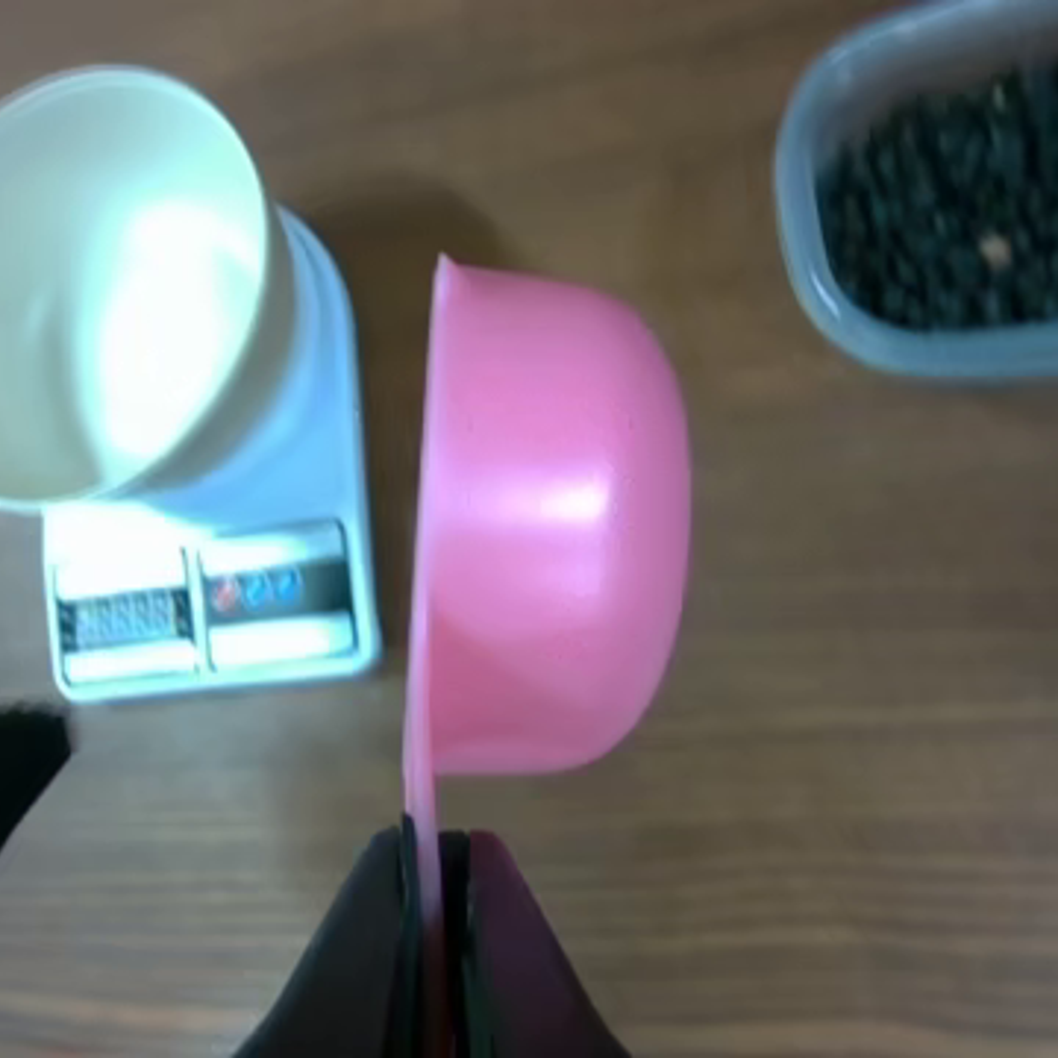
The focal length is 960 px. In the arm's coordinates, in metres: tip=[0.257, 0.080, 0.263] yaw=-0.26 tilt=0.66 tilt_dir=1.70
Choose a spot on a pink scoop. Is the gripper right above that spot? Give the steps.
Pink scoop: pixel (553, 442)
Spot straight below the gripper: (652, 747)
Offset right in the picture ≈ 0.012 m (as if seen from straight overhead; perspective puts the point's pixel left of the landing spot)
Offset up in the picture ≈ 0.044 m
Picture right, in the arm's axes = (cos(yaw), sin(yaw)) = (cos(-0.26), sin(-0.26)) = (0.966, -0.257)
Picture up, in the arm's axes = (-sin(yaw), cos(yaw)) = (0.257, 0.966)
Move = offset right * picture right + offset up * picture up = 0.012 * (0.966, -0.257) + 0.044 * (0.257, 0.966) = (0.023, 0.039) m
Goal = tip + move = (0.257, 0.080) + (0.023, 0.039) = (0.280, 0.119) m
Distance to move = sqrt(0.023^2 + 0.039^2) = 0.045 m
Lined up (within 0.02 m)? 0.045 >= 0.02, so no
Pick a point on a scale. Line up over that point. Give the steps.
Scale: pixel (207, 571)
Spot straight below the gripper: (652, 747)
Offset right in the picture ≈ -0.179 m
Offset up in the picture ≈ 0.069 m
Picture right, in the arm's axes = (cos(yaw), sin(yaw)) = (cos(-0.26), sin(-0.26)) = (0.966, -0.257)
Picture up, in the arm's axes = (-sin(yaw), cos(yaw)) = (0.257, 0.966)
Move = offset right * picture right + offset up * picture up = -0.179 * (0.966, -0.257) + 0.069 * (0.257, 0.966) = (-0.155, 0.113) m
Goal = tip + move = (0.257, 0.080) + (-0.155, 0.113) = (0.102, 0.193) m
Distance to move = sqrt((-0.155)^2 + 0.113^2) = 0.192 m
Already lined up (within 0.02 m)? 0.192 >= 0.02, so no
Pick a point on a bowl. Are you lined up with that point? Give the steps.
Bowl: pixel (938, 45)
Spot straight below the gripper: (652, 747)
Offset right in the picture ≈ 0.101 m
Offset up in the picture ≈ 0.220 m
Picture right, in the arm's axes = (cos(yaw), sin(yaw)) = (cos(-0.26), sin(-0.26)) = (0.966, -0.257)
Picture up, in the arm's axes = (-sin(yaw), cos(yaw)) = (0.257, 0.966)
Move = offset right * picture right + offset up * picture up = 0.101 * (0.966, -0.257) + 0.220 * (0.257, 0.966) = (0.154, 0.187) m
Goal = tip + move = (0.257, 0.080) + (0.154, 0.187) = (0.411, 0.267) m
Distance to move = sqrt(0.154^2 + 0.187^2) = 0.242 m
Lined up (within 0.02 m)? 0.242 >= 0.02, so no
